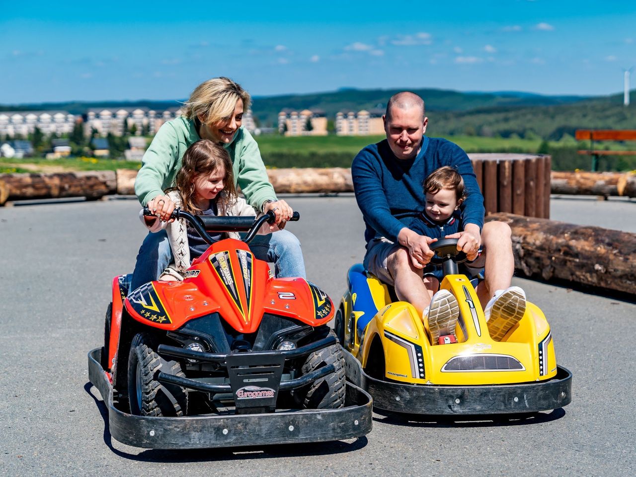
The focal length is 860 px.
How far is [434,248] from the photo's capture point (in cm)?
454

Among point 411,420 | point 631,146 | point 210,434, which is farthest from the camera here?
point 631,146

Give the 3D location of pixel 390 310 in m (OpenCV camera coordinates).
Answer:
(0.37, 0.37, 4.39)

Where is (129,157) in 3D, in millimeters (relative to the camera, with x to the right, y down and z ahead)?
(-7735, -3341, 35281)

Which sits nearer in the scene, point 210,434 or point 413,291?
point 210,434

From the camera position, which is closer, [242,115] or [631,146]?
[242,115]

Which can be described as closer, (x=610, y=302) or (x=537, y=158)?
(x=610, y=302)

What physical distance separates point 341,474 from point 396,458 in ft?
1.01

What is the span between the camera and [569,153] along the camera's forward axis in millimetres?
29531

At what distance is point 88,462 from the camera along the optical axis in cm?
370

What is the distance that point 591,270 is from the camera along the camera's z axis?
742 cm

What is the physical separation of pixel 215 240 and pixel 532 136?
72619mm

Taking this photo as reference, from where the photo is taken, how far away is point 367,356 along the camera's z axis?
14.9ft

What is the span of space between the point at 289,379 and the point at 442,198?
154 cm

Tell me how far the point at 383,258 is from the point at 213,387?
66.4 inches

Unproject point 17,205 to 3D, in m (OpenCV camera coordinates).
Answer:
(-5.58, -0.61, 15.90)

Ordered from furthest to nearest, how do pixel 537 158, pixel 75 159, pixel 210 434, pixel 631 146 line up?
1. pixel 631 146
2. pixel 75 159
3. pixel 537 158
4. pixel 210 434

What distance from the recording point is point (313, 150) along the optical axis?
56844 mm

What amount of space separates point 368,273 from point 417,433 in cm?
132

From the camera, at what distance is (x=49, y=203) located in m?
16.4

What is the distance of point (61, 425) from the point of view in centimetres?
422

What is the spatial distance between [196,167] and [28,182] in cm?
1226

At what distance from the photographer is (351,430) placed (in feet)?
11.9
